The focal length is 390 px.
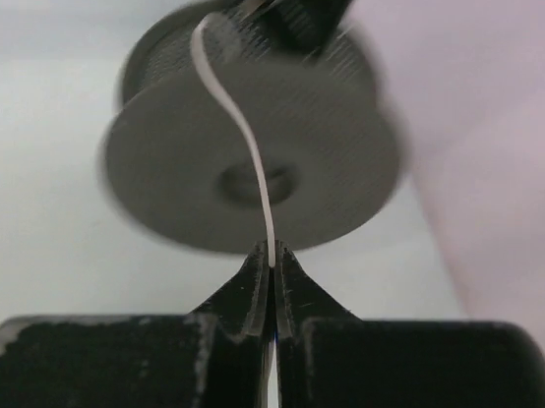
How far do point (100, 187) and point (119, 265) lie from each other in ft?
0.290

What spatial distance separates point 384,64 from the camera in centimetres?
64.3

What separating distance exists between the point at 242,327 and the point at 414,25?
630 mm

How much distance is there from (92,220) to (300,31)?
290 millimetres

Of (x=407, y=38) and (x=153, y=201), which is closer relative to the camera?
(x=153, y=201)

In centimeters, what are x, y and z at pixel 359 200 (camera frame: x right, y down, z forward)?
(6.0, -0.3, 26.4)

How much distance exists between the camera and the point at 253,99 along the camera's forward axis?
0.657 feet

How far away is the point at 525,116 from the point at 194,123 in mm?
442

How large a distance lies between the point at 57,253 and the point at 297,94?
0.982 feet

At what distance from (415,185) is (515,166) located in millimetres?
160

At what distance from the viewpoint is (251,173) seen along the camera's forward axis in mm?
247

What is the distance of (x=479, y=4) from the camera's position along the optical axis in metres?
0.494

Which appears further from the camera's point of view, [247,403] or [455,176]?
[455,176]

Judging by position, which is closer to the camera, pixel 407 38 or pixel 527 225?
pixel 527 225

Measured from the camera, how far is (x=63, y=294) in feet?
1.183

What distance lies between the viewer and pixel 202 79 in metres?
0.191

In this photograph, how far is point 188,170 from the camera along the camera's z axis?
0.236 meters

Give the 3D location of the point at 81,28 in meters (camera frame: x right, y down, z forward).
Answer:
(-0.235, -0.216, 0.470)

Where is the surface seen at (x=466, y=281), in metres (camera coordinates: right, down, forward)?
(0.290, 0.116, 0.568)

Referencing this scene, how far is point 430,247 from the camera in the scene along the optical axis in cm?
59.0

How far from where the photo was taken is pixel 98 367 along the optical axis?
3.2 cm

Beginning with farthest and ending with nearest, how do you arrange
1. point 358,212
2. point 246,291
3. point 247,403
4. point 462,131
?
1. point 462,131
2. point 358,212
3. point 246,291
4. point 247,403

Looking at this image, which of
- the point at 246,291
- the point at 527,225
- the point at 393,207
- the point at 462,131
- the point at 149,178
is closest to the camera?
the point at 246,291
